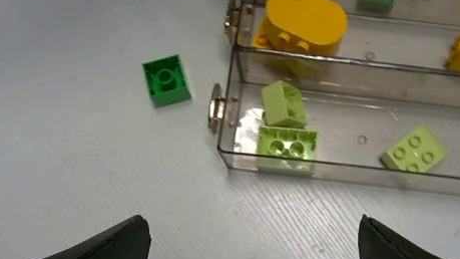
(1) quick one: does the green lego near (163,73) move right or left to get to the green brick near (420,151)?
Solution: Right
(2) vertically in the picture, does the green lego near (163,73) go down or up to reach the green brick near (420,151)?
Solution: Down
